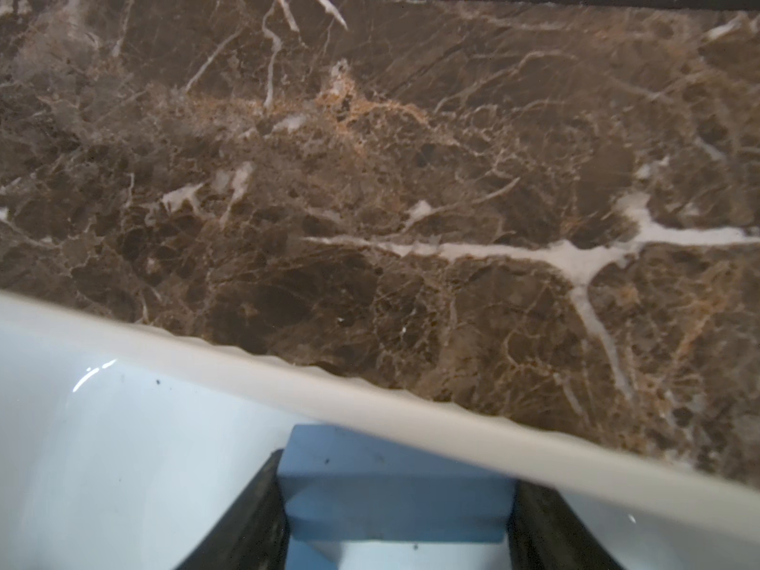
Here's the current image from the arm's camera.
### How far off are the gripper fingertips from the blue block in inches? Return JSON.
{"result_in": 0.9}

